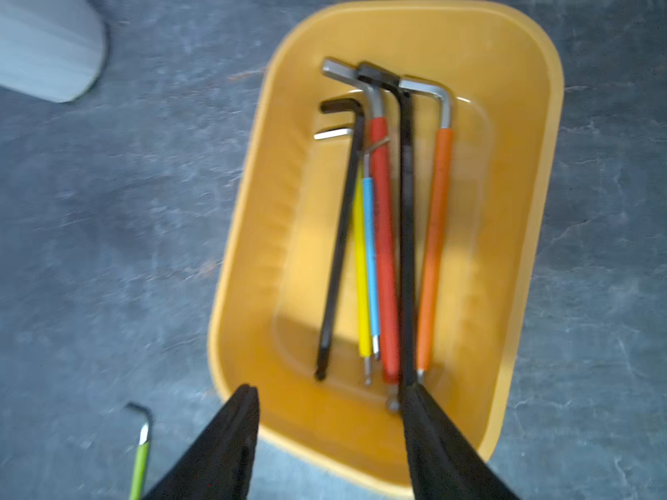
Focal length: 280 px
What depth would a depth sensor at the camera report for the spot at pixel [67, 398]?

The spot at pixel [67, 398] sits about 10.8in away.

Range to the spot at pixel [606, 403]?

Somewhere near 6.9in.

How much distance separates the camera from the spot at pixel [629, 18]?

Looks like 7.2in.

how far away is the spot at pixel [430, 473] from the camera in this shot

The depth is 3.0in.

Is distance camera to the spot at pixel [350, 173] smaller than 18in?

yes

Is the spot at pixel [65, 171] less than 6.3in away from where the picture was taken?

no

